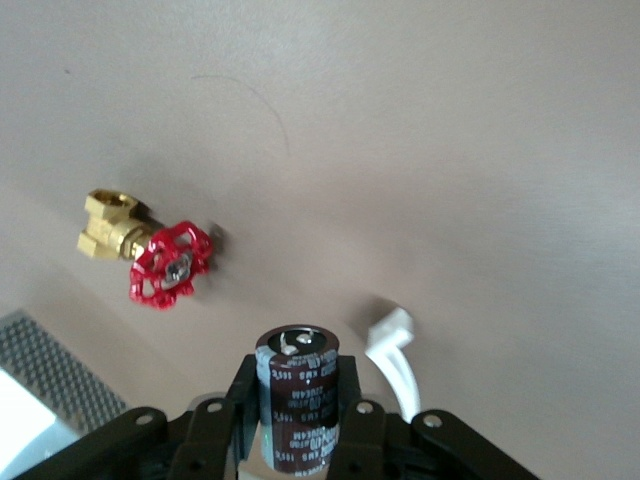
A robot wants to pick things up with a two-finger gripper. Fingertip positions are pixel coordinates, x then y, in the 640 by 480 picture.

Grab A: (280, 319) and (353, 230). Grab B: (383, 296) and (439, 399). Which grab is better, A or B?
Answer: B

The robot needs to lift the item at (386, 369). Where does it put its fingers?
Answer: [[372, 368], [419, 349]]

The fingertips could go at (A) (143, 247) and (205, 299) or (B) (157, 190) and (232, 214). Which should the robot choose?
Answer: A

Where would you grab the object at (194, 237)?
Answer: [[144, 244], [212, 273]]

